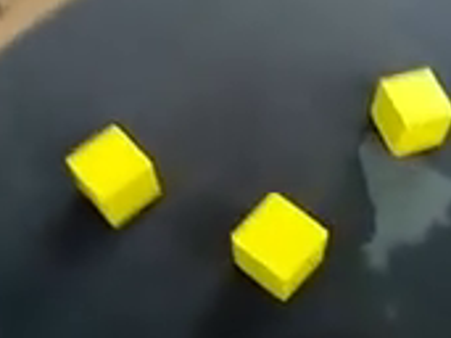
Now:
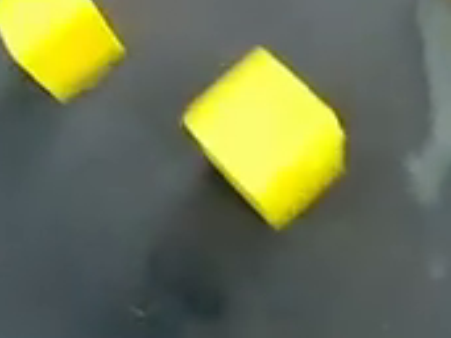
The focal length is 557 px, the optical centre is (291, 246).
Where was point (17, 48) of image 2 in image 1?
[95, 194]
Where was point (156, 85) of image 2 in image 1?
[186, 215]
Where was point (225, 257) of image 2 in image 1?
[254, 325]
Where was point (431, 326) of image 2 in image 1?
out of view
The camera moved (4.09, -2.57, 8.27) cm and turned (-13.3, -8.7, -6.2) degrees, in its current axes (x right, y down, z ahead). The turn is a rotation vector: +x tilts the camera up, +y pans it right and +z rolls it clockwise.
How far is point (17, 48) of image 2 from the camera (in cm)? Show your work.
In image 1: (95, 194)
Lens distortion: too large to triangulate
Depth by eye ≈ 15.3 cm
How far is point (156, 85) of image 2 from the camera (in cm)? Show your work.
In image 1: (186, 215)
Lens distortion: too large to triangulate
Depth by eye ≈ 18.0 cm
